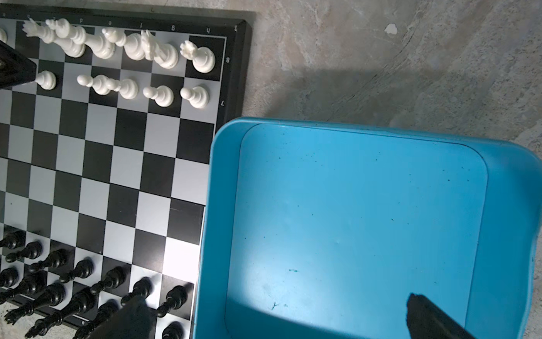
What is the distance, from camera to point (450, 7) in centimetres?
17.7

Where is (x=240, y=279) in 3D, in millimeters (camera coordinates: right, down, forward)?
(-26, 89, 229)

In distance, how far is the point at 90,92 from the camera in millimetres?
238

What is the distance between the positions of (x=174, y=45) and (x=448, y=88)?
0.696 ft

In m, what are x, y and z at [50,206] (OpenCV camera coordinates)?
(-0.214, 0.034, 0.258)

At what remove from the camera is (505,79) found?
0.173 metres

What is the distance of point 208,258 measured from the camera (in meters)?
0.182

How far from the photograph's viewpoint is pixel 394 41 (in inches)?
7.39

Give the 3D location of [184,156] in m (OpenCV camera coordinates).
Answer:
(-0.072, -0.010, 0.219)

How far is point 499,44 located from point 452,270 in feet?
0.496

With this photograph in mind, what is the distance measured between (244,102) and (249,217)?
9.1 cm

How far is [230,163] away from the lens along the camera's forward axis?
0.662ft

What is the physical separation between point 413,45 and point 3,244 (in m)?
0.403

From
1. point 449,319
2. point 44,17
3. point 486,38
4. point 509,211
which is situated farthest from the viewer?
point 44,17

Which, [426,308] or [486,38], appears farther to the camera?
[486,38]

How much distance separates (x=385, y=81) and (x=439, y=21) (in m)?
0.052

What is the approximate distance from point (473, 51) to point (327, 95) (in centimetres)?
10.3

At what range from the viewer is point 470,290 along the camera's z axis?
0.185 meters

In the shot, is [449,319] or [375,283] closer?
[449,319]

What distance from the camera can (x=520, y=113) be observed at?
17.2 centimetres

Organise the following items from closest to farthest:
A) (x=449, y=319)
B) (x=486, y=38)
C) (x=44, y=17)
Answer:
(x=449, y=319) → (x=486, y=38) → (x=44, y=17)

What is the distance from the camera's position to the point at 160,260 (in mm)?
232

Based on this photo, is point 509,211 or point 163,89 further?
point 163,89
